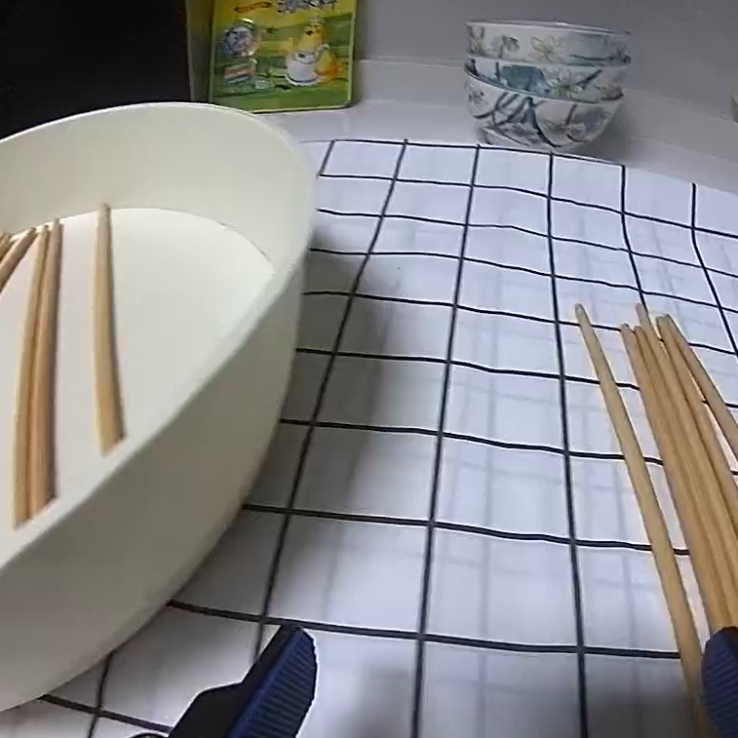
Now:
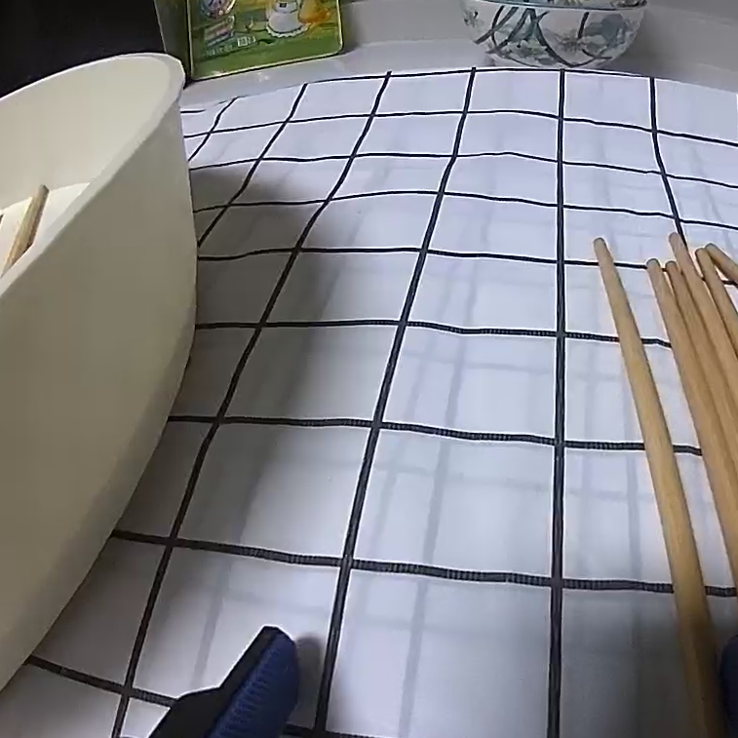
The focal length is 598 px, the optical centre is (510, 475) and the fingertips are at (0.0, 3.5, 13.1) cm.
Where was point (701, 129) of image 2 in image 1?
[660, 212]
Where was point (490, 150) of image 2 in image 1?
[496, 223]
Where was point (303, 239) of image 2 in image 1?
[356, 286]
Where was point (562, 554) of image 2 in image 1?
[575, 526]
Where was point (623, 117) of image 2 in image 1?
[599, 199]
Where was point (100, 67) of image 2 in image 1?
[179, 113]
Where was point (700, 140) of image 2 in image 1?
[658, 222]
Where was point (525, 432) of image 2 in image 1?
[543, 444]
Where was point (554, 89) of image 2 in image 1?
[544, 170]
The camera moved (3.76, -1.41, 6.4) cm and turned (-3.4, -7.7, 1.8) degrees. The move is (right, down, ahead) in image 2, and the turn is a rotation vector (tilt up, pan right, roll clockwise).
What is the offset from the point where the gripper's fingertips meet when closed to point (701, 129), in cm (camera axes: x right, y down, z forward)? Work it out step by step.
Match in image 1: (660, 212)
Lens distortion: too large to triangulate
Depth ≈ 25.6 cm
Right of the camera ≈ 9.7 cm
Down from the camera ≈ -17.6 cm
Offset = (right, down, depth) - fingertips = (9.7, -17.6, 25.6) - (0.0, 3.5, 13.1) = (9.7, -21.1, 12.5) cm
Between the fingers? no
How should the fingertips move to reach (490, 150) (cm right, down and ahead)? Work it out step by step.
Match in image 1: (496, 223)
Lens distortion: noticeable, but triangulation still works here
Without the rotation = (496, 223) rotated by (3.4, 7.7, -1.8) degrees = (569, 178)
Shift in x = 569 - 490 = 79 px
Pixels from centre = 569 - 510 = 59 px
Depth = (focal length * move right - pixels from centre * move ahead) / shift = (598 * 3.76 - 59 * 6.4) / 79 = (2248.48 - 377.6) / 79 = 1870.88 / 79 = 23.7 cm
Right of the camera ≈ -0.9 cm
Down from the camera ≈ -14.4 cm
Offset = (right, down, depth) - fingertips = (-0.9, -14.4, 23.7) - (0.0, 3.5, 13.1) = (-0.9, -17.9, 10.6) cm
Between the fingers? no
